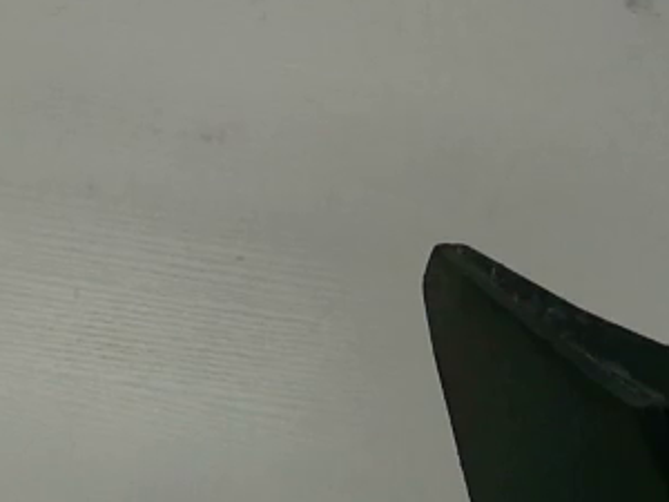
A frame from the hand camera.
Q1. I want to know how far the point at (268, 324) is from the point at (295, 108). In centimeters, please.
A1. Straight line: 10.5 cm.

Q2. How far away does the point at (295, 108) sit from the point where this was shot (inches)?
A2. Depth: 16.5 in.

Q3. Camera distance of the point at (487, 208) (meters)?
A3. The point at (487, 208) sits about 0.425 m away.

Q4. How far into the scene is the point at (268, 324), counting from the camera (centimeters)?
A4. The point at (268, 324) sits about 39.4 cm away.

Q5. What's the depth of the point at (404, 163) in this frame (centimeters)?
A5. The camera is 42.3 cm from the point at (404, 163).

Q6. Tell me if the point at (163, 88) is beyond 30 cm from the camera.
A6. Yes

